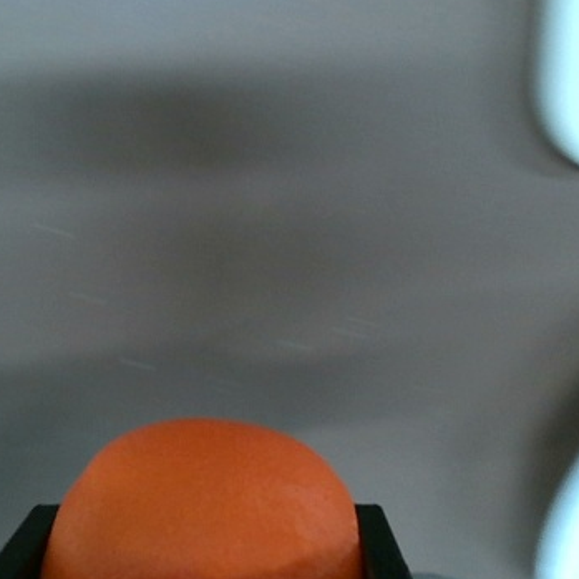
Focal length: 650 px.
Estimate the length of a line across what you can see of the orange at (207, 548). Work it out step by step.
Actual size ≈ 6.4 cm
Edges: (48, 548), (359, 548)
Apparent size = 359 - 48 = 311 px
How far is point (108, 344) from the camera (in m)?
0.221
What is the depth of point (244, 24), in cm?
18.8
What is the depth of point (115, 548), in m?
0.121
